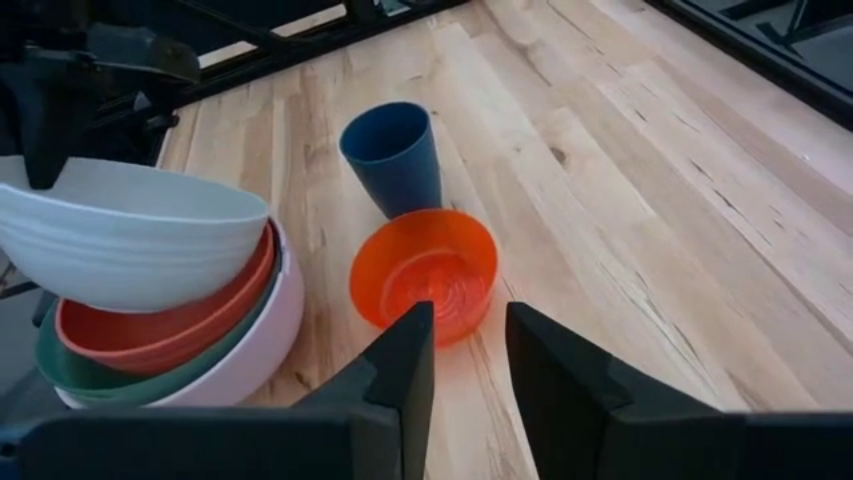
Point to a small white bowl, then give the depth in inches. (127, 228), 8.7 in
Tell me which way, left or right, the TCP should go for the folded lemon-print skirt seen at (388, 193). not in this picture
